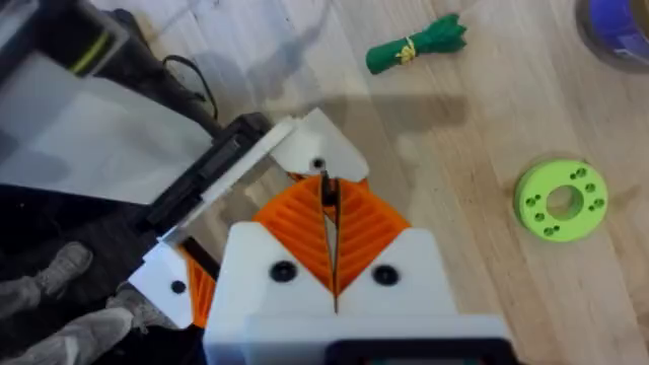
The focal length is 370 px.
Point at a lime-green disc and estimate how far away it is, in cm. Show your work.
Position in the image: (564, 226)
Edges: (514, 200), (607, 200)
Size in the image = 607 - 514 = 93 px
Real size ≈ 9.2 cm
Depth = focal length * real size / size in the image = 370 * 9.2 / 93 = 36.6 cm
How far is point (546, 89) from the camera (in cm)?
38.5
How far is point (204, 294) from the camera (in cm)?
26.1
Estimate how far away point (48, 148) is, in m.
0.15
